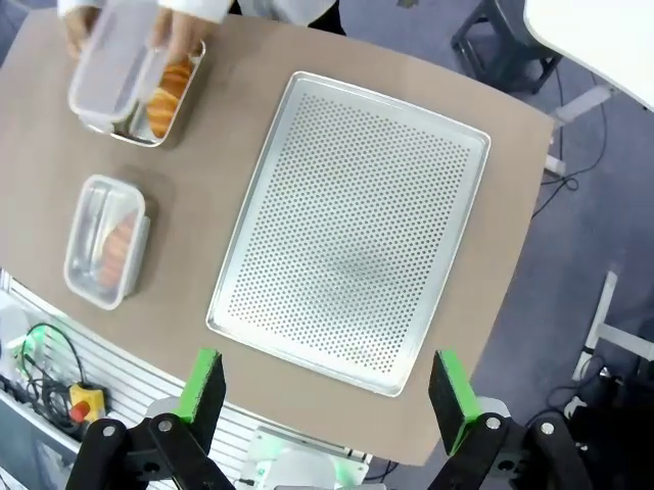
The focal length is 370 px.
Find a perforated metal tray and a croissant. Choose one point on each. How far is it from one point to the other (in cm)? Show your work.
Perforated metal tray: pixel (358, 204), depth ≈ 51.5 cm
Croissant: pixel (161, 106), depth ≈ 49.1 cm
Gap across the image ≈ 33.1 cm
Depth gap = 51.5 - 49.1 = 2.4 cm
Distance = √(gap across the image² + depth gap²) = √(33.1² + 2.4²) = 33.2 cm
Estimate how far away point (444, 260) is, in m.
0.505
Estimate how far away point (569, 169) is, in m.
1.314
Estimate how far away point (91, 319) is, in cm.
56.0
